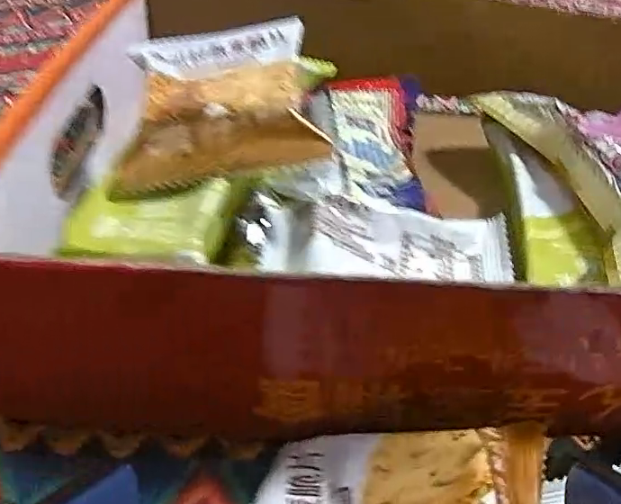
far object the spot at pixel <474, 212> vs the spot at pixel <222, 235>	The spot at pixel <474, 212>.
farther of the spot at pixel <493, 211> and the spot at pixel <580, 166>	The spot at pixel <493, 211>.
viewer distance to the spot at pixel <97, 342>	16.3 cm.
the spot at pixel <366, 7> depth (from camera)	32.4 cm.
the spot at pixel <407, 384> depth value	16.7 cm.
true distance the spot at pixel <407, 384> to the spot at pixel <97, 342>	7.9 cm.
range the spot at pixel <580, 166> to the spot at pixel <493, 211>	4.9 cm.
